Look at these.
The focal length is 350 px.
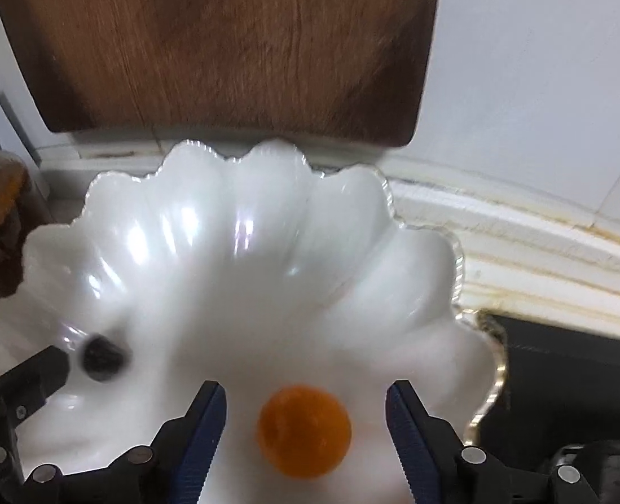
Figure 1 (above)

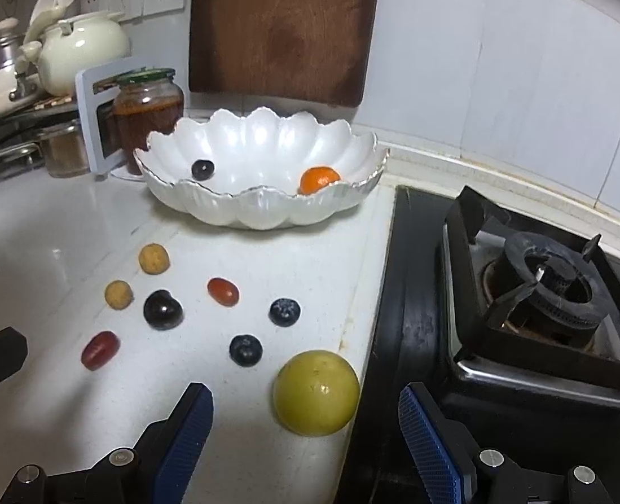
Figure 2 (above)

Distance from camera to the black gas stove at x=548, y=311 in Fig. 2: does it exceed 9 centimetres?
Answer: yes
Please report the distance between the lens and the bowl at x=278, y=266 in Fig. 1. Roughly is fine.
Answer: 23 centimetres
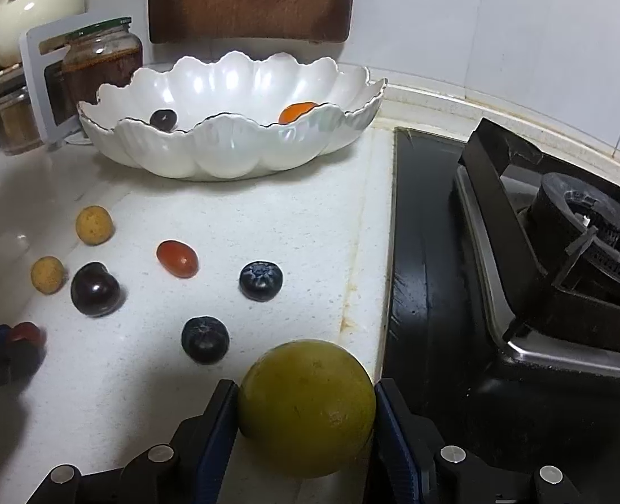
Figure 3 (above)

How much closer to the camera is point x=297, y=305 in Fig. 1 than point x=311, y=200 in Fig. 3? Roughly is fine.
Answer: 4 centimetres
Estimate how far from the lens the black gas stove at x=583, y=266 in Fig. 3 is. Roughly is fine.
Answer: 16 centimetres
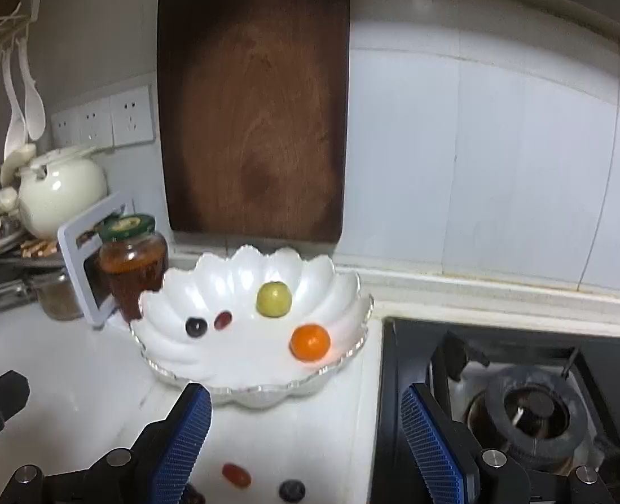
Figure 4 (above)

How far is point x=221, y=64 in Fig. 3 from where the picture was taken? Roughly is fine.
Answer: 39 centimetres
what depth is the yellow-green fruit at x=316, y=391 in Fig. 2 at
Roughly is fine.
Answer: 16 centimetres
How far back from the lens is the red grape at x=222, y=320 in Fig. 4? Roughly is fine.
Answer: 44 centimetres
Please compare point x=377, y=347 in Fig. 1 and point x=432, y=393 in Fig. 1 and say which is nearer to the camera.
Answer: point x=432, y=393 in Fig. 1
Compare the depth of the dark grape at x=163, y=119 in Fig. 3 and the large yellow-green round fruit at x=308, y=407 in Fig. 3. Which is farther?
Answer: the dark grape
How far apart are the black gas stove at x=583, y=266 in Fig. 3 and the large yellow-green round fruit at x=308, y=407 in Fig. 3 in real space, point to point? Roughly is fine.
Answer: 18 centimetres
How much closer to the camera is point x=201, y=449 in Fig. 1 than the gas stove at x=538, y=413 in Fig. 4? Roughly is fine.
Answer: 17 centimetres
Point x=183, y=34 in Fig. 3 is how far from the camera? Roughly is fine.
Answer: 37 centimetres
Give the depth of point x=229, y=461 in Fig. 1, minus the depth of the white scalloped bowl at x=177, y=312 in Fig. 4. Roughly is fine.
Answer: -28 centimetres
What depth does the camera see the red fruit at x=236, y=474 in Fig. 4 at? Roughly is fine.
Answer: 25 centimetres
